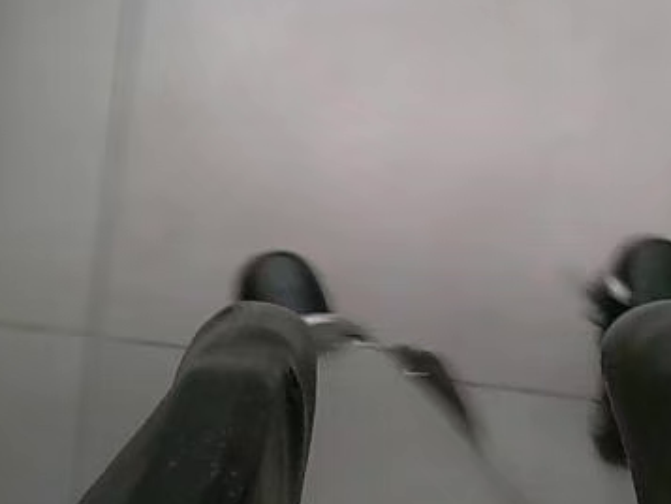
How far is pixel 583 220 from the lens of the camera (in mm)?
606

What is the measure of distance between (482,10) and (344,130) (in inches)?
5.53

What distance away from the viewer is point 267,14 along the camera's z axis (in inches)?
23.25

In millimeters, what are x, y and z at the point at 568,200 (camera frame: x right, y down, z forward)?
(188, -42, 605)

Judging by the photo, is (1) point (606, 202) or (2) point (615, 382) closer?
(2) point (615, 382)

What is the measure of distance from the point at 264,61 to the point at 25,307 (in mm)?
259

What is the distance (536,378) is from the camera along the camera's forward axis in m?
0.606

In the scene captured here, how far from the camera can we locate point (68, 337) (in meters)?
0.605

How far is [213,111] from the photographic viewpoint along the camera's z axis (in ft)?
1.950

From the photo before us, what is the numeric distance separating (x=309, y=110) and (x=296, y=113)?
0.034ft

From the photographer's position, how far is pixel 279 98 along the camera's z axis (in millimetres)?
595

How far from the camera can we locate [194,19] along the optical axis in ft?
1.933

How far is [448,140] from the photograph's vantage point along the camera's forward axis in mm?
600

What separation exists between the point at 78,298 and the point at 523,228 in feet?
1.147

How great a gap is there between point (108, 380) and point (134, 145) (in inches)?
7.14

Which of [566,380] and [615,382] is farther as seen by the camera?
[566,380]

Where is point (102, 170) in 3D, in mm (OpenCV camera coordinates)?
(-172, -60, 595)

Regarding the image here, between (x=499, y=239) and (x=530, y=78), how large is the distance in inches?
5.06

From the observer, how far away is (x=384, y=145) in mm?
599

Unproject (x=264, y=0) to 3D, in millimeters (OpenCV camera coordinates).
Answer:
(-51, -186, 590)
